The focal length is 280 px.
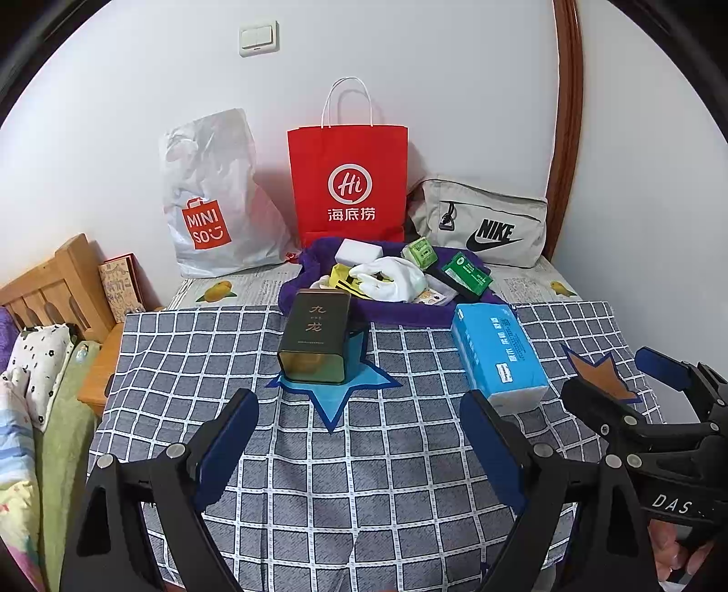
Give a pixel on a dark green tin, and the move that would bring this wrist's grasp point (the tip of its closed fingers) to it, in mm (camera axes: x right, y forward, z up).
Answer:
[316,337], offset (-49, 197, 10)

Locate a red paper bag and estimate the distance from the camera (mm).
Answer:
[348, 182], 502 mm

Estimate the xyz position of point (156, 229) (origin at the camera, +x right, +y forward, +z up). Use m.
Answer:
(-0.569, 0.606, 0.243)

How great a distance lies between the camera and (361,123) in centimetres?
52.5

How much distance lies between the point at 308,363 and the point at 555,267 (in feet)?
2.706

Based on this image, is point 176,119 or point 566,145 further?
point 566,145

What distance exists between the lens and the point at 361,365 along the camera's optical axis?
373 mm

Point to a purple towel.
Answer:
(319, 260)

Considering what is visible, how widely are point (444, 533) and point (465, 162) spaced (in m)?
0.747

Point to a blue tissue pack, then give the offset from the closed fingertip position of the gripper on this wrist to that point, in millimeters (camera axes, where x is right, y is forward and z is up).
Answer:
(499, 356), offset (170, 174, -14)

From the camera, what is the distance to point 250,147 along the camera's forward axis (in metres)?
0.407

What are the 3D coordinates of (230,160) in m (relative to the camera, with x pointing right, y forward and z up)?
(-0.218, 0.386, 0.265)

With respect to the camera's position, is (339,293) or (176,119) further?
(176,119)

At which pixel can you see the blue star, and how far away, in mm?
(337, 401), 330 mm

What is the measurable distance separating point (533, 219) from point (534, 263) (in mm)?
109

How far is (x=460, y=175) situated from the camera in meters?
0.621

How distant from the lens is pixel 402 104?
49.9 cm

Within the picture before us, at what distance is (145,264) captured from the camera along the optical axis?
26.15 inches

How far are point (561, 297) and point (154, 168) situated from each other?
1.026 metres

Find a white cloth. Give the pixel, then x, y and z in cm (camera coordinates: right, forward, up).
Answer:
[396,278], at (5.8, 42.9, 5.9)

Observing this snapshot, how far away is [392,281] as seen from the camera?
0.441 m

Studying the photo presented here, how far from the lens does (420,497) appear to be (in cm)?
23.8

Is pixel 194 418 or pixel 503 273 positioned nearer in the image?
pixel 194 418
